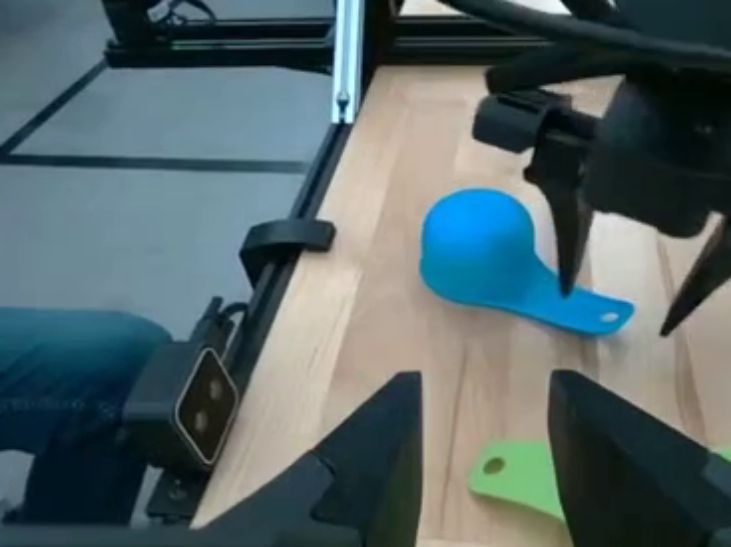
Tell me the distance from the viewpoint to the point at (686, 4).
180 mm
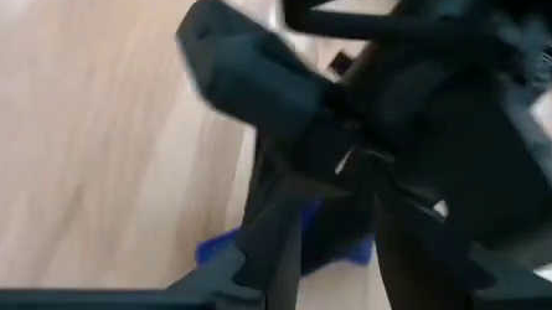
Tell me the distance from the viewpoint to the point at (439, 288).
66 mm
